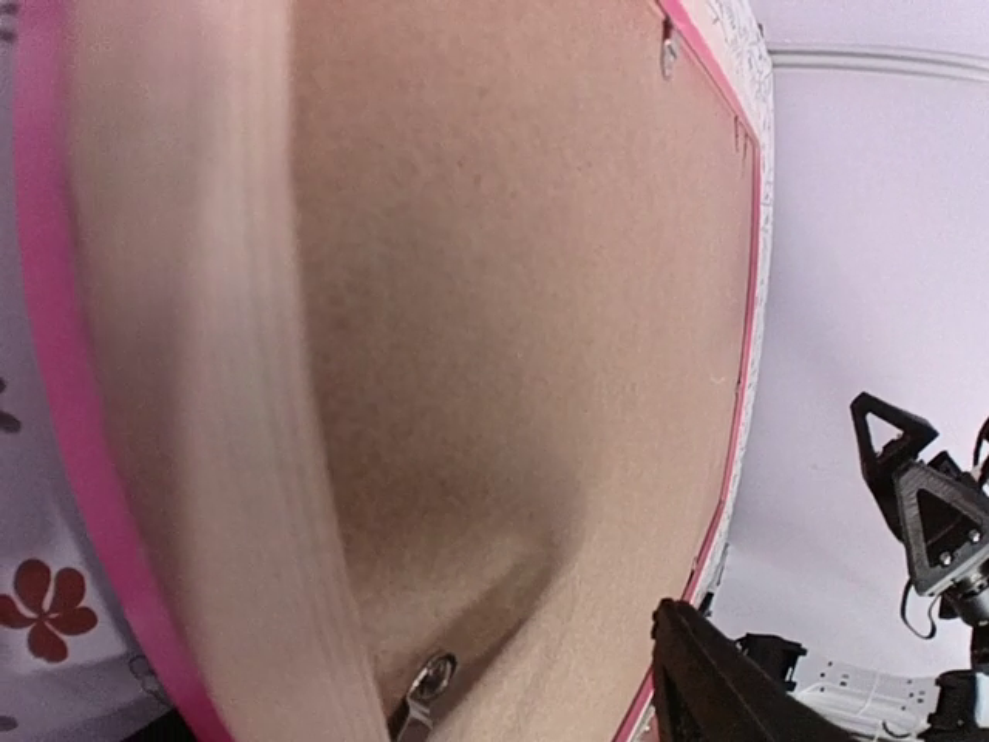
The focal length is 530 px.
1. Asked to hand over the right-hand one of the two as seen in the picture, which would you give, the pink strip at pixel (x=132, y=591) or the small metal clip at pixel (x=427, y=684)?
the small metal clip
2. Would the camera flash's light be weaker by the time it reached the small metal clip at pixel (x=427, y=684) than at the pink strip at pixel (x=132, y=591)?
yes
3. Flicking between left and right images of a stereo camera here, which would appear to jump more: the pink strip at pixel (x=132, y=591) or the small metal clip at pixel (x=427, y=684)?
the pink strip
